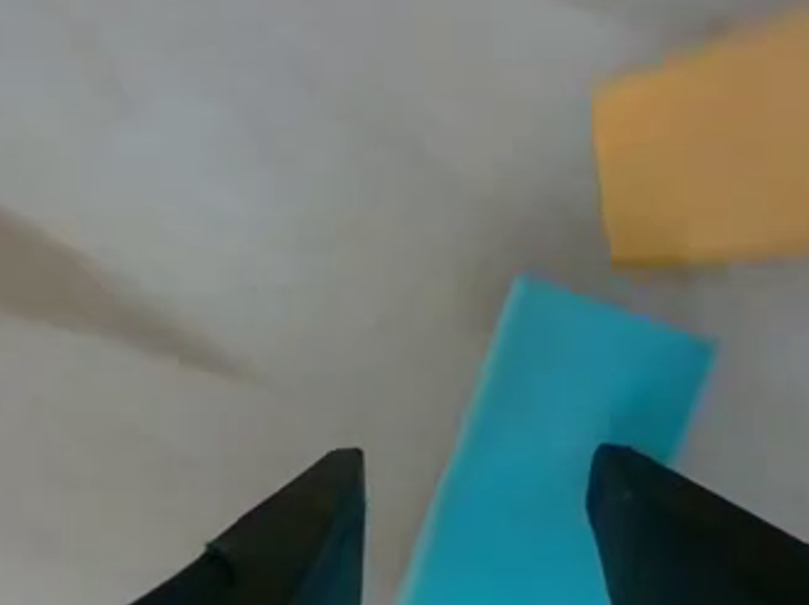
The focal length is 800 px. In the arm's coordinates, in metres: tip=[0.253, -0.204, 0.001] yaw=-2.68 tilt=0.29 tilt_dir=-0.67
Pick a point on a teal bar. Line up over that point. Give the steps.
Teal bar: at (543, 503)
Where the gripper would land: (493, 488)
Gap right in the picture ≈ 0.007 m
Gap up in the picture ≈ 0.000 m
Picture right, in the arm's axes = (cos(yaw), sin(yaw)) = (cos(-2.68), sin(-2.68)) = (-0.895, -0.445)
Picture up, in the arm's axes = (-sin(yaw), cos(yaw)) = (0.445, -0.895)
Move = gap right * picture right + gap up * picture up = 0.007 * (-0.895, -0.445) + 0.000 * (0.445, -0.895) = (-0.006, -0.003) m
Target = tip + move = (0.253, -0.204) + (-0.006, -0.003) = (0.247, -0.207) m
Length of the move = sqrt((-0.006)^2 + (-0.003)^2) = 0.007 m
Lined up already (within 0.02 m)? 0.007 < 0.02, so yes
